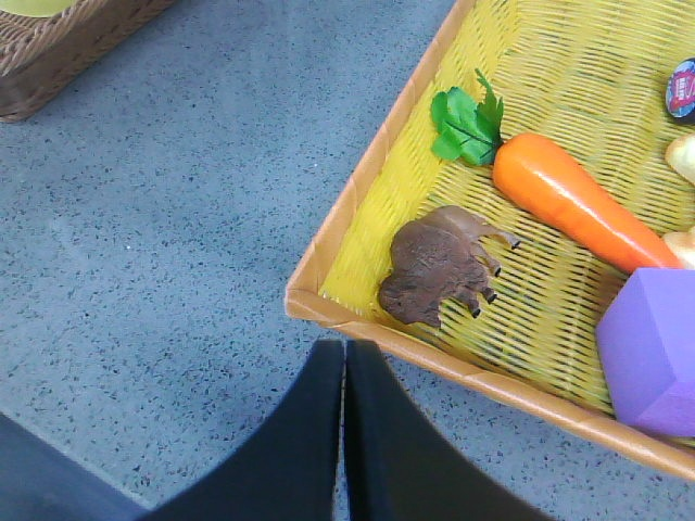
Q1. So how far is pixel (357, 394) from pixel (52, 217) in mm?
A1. 309 millimetres.

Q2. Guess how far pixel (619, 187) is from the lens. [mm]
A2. 369 millimetres.

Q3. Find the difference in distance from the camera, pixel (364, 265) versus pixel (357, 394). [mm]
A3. 189 millimetres.

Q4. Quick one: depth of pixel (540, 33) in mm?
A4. 452 millimetres.

